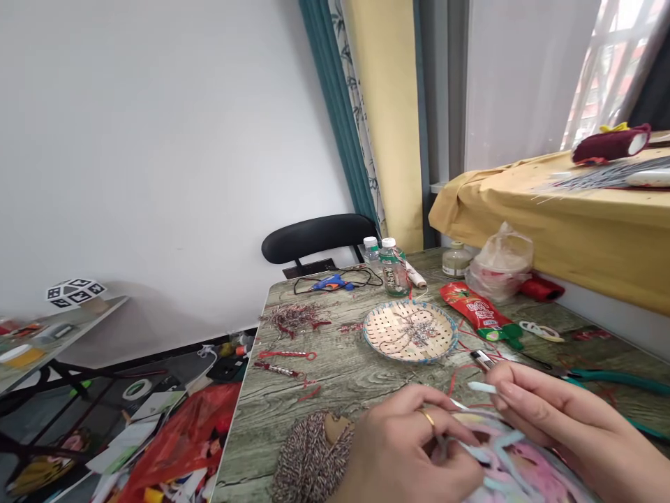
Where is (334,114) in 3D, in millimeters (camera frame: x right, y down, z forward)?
(-3, -570, 694)

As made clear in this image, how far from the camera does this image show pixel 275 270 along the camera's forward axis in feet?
3.654

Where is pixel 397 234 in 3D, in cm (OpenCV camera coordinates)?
(22.1, -7.9, 78.2)

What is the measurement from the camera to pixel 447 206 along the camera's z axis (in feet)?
1.965

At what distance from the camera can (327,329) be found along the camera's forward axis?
538mm

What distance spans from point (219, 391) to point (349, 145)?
54.91 inches

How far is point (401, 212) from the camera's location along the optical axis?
2.349 ft

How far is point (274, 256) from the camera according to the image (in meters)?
0.914

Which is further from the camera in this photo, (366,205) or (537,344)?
(366,205)

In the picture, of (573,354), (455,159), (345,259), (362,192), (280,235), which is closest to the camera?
(573,354)

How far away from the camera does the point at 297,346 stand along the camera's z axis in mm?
507

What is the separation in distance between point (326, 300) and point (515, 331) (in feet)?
1.444

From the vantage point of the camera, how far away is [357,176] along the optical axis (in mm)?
770

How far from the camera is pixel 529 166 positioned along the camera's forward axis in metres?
0.546

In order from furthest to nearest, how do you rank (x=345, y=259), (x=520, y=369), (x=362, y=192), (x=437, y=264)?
(x=345, y=259) → (x=362, y=192) → (x=437, y=264) → (x=520, y=369)

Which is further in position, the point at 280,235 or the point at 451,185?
the point at 280,235

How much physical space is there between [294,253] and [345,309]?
471 mm

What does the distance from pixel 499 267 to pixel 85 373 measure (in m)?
2.181

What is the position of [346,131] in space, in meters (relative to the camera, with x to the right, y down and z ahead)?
(0.035, -0.495, 0.683)

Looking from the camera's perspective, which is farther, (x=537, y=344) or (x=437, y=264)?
(x=437, y=264)

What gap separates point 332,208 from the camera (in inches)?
38.28

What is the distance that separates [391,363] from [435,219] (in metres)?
0.506

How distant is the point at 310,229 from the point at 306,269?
0.340 meters
